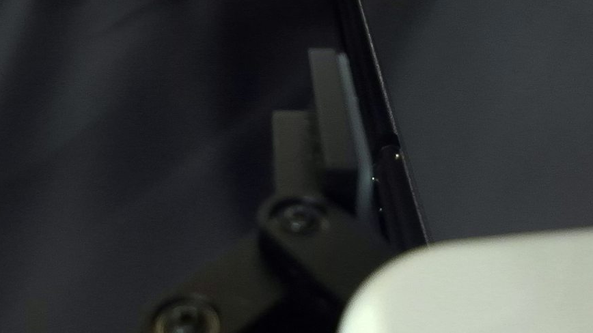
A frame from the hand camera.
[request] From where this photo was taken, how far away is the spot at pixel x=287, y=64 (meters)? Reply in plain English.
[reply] The spot at pixel x=287, y=64 appears at a camera distance of 0.821 m.
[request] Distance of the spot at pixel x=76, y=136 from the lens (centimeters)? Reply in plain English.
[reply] The distance from the camera to the spot at pixel x=76, y=136 is 69.0 cm.
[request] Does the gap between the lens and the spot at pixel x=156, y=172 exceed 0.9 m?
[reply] no
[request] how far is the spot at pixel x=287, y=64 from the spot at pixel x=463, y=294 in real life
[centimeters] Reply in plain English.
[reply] Between the spot at pixel x=463, y=294 and the spot at pixel x=287, y=64, the distance is 75.7 cm.
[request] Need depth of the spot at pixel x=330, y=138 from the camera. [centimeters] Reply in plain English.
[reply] The camera is separated from the spot at pixel x=330, y=138 by 11.6 cm.
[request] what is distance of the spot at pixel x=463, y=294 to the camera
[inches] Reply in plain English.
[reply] The distance from the camera to the spot at pixel x=463, y=294 is 3.0 in.
